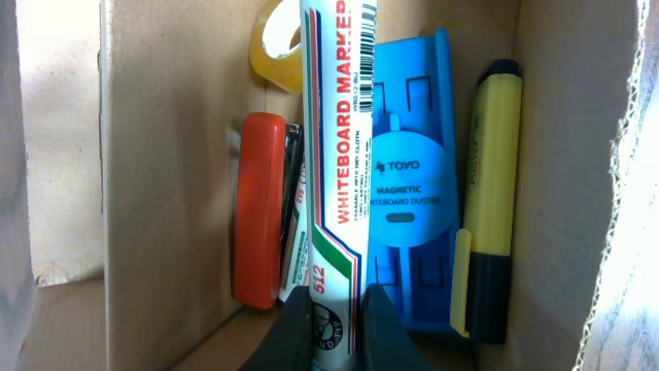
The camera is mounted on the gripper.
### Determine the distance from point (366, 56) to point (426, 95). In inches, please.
Approx. 4 in

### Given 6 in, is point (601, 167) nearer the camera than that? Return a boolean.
True

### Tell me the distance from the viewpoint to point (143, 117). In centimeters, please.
Approx. 12 cm

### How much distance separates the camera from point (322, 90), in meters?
Approx. 0.06 m

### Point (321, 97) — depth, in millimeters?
Approx. 64 mm

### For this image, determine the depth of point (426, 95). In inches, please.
Approx. 6 in

